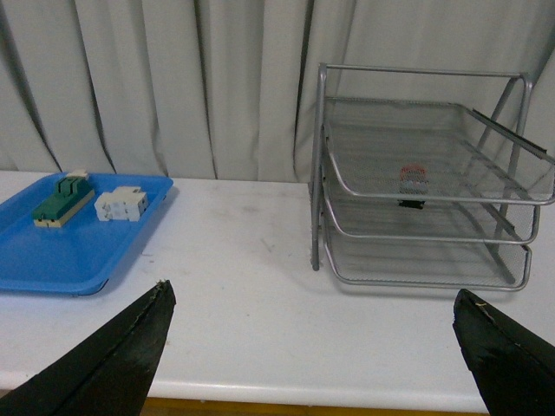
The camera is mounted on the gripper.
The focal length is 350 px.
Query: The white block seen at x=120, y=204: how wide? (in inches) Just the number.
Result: 3.3
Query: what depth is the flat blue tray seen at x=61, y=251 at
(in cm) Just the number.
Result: 52.3
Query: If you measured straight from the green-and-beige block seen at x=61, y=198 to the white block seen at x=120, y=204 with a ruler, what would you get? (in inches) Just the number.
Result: 4.6
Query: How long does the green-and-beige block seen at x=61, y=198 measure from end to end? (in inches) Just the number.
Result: 4.8
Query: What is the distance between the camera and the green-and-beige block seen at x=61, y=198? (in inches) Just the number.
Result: 23.8
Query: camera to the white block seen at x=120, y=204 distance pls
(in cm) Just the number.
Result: 58.3
